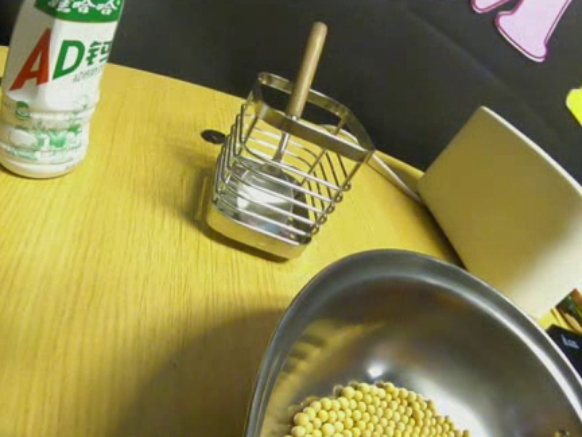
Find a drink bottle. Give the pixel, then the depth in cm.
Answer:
[62, 53], 19.6 cm

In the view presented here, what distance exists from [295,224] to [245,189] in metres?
0.042

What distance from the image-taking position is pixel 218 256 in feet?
0.877

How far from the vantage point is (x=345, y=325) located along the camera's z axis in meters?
0.208

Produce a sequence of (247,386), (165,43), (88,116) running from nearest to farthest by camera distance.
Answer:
1. (247,386)
2. (88,116)
3. (165,43)

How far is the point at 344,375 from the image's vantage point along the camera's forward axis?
22.0 centimetres

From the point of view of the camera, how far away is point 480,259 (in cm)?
43.0

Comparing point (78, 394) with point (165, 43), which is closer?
point (78, 394)

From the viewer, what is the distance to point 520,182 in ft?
1.318

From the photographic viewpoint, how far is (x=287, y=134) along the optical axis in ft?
0.785

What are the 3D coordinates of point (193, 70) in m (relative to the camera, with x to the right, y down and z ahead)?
(-0.125, -0.247, 0.590)

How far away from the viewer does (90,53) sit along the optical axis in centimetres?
20.8

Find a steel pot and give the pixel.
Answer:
(453, 336)

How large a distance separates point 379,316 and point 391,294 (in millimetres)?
15

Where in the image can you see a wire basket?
(284, 167)

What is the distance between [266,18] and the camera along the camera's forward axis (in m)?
0.562

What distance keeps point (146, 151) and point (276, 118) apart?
0.475 ft

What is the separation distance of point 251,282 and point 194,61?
0.451 metres

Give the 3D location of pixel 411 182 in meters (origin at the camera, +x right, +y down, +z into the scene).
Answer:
(0.171, -0.062, 0.598)

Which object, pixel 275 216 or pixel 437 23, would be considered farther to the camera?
pixel 437 23
